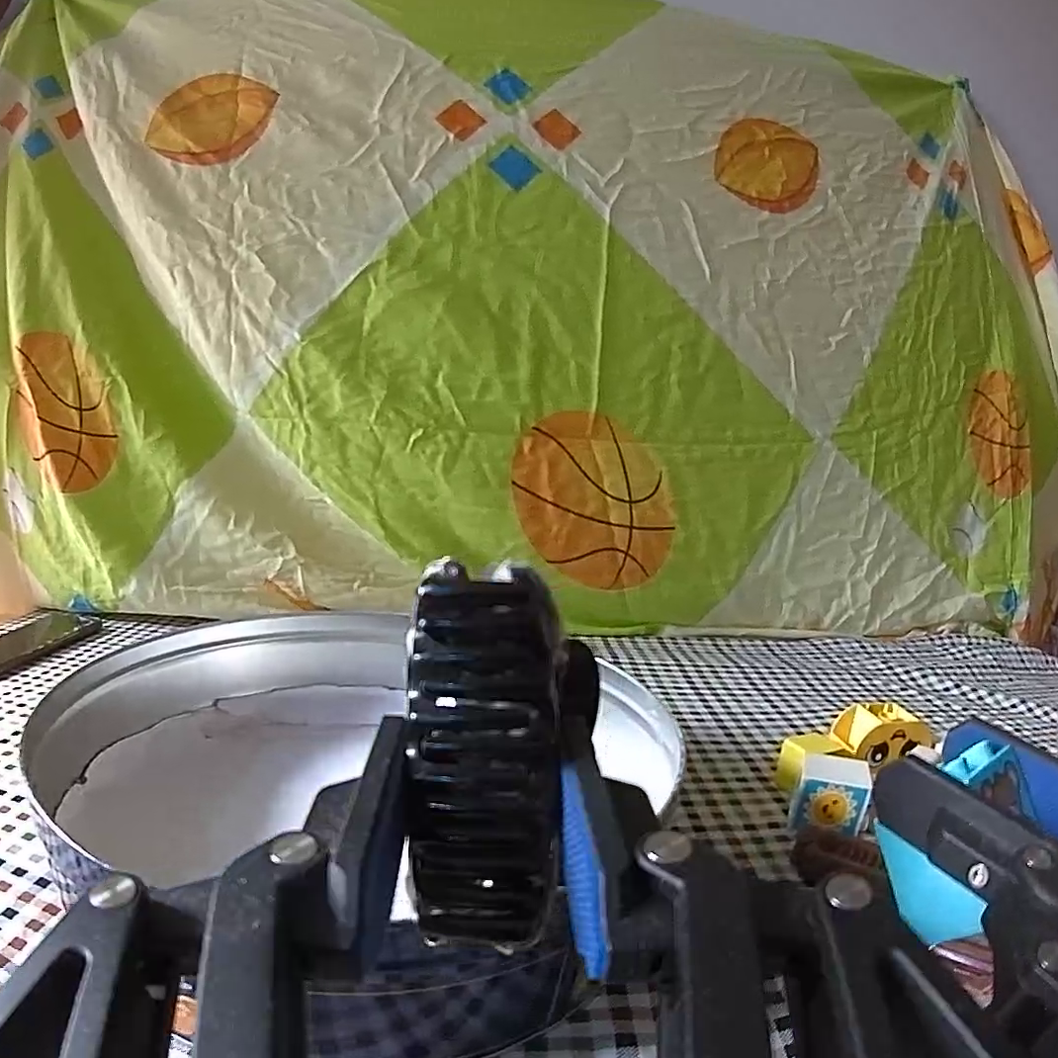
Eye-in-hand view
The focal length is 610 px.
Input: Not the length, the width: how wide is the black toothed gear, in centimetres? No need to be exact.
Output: 3cm.
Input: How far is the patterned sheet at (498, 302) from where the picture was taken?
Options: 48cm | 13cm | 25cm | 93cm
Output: 48cm
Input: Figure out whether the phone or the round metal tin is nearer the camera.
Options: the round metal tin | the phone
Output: the round metal tin
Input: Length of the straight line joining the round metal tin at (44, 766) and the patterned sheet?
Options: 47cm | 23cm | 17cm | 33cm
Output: 47cm
